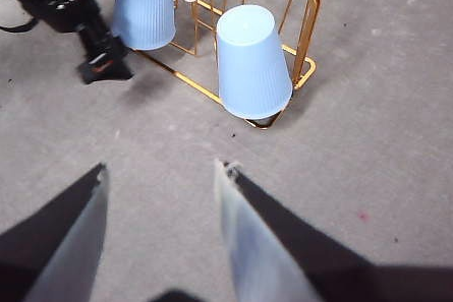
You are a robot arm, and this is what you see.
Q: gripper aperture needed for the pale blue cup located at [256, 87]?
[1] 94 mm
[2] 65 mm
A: [2] 65 mm
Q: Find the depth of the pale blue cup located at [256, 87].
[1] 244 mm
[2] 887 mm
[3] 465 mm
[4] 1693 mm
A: [3] 465 mm
